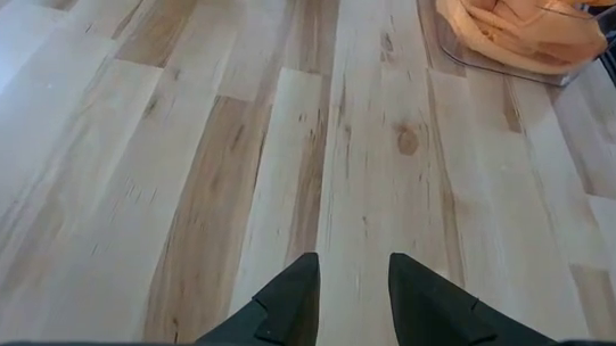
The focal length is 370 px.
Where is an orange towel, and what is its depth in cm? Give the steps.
Pixel: (541, 35)
Opposite edges: (458, 36), (604, 36)
Size in the image = 604 - 458 = 146 px
Actual size ≈ 13.2 cm
Depth = focal length * actual size / size in the image = 370 * 13.2 / 146 = 33.5 cm
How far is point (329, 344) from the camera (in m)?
0.201
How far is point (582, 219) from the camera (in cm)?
28.8
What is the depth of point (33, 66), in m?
0.263
